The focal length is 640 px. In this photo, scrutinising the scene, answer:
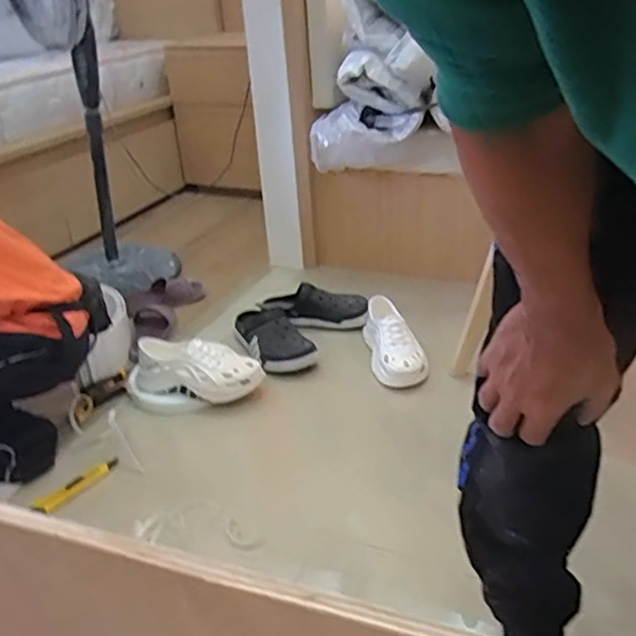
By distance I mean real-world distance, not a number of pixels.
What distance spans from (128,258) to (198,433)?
0.798 m

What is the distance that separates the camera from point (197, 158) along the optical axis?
83.44 inches

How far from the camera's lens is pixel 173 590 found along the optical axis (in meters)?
0.593

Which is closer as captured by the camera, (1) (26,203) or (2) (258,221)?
(1) (26,203)

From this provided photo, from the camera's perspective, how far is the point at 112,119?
78.10 inches

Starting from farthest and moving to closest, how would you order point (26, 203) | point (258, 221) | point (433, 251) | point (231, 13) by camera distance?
point (231, 13) → point (258, 221) → point (26, 203) → point (433, 251)

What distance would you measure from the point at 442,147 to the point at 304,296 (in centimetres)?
47.8

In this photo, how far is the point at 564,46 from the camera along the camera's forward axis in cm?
21.2

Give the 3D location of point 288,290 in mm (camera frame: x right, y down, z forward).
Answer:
(-83, -77, 1767)

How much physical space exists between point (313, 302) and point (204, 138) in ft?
3.026

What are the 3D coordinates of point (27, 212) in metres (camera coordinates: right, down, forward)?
(-0.840, -0.305, 1.834)

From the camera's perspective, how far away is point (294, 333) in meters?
1.358

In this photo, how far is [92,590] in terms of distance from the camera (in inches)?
25.28

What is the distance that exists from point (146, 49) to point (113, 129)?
14.11 inches

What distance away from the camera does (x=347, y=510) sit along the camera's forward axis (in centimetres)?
110.6

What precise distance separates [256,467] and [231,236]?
3.315 ft

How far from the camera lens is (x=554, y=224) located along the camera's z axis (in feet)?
1.417

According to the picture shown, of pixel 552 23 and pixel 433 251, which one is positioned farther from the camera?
pixel 433 251

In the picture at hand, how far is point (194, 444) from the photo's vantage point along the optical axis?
1.165 m

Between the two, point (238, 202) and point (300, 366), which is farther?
point (238, 202)

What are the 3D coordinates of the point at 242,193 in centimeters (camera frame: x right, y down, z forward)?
(-25.9, -42.9, 217.9)

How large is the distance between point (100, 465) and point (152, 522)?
6.39 inches

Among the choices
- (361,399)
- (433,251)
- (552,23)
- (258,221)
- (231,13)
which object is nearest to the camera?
(552,23)
